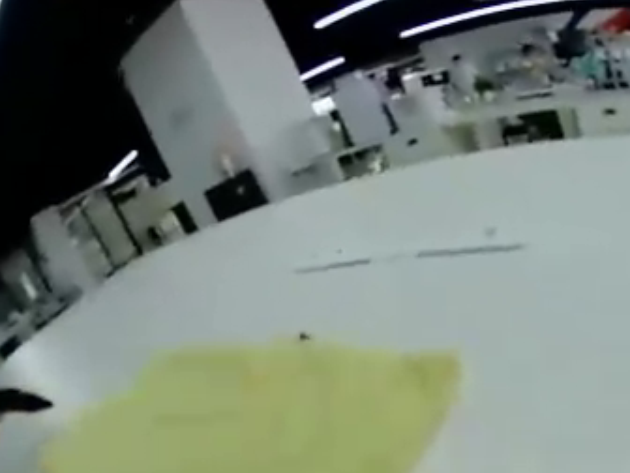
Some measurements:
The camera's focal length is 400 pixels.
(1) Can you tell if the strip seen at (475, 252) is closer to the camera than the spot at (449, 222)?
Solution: yes
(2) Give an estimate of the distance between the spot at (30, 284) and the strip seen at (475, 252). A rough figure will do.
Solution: 639 cm
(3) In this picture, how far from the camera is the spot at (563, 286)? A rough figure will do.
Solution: 26 cm
